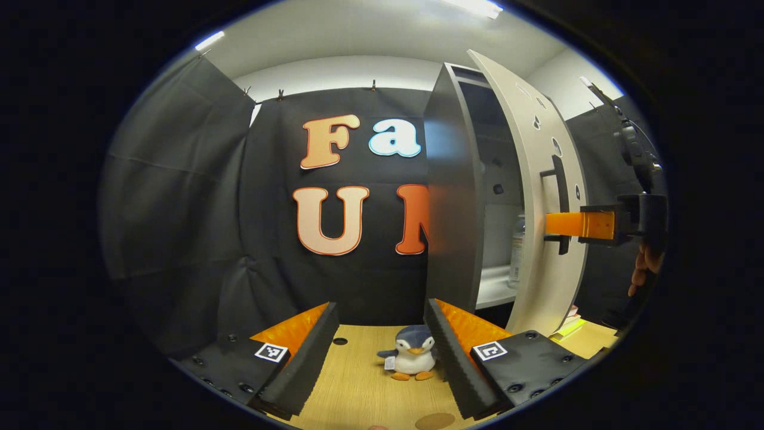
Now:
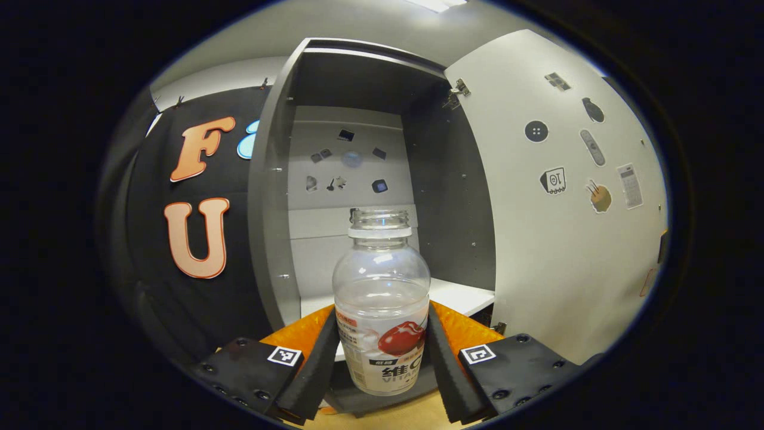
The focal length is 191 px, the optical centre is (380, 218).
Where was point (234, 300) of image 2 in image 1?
[358, 274]
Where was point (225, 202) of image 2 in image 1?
[366, 190]
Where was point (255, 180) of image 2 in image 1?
[480, 189]
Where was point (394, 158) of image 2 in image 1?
[507, 167]
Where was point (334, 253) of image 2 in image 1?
hidden
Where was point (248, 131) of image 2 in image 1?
[375, 130]
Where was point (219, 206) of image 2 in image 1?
[360, 194]
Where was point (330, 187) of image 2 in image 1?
hidden
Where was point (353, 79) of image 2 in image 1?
[482, 102]
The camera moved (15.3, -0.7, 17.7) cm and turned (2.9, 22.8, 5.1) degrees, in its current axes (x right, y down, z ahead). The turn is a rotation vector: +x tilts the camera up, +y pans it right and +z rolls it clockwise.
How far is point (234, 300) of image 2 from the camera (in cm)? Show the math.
In image 1: (358, 274)
Lens distortion: too large to triangulate
Estimated depth ≈ 43.8 cm
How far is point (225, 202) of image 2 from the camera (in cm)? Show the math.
In image 1: (366, 190)
Lens distortion: too large to triangulate
Estimated depth ≈ 46.5 cm
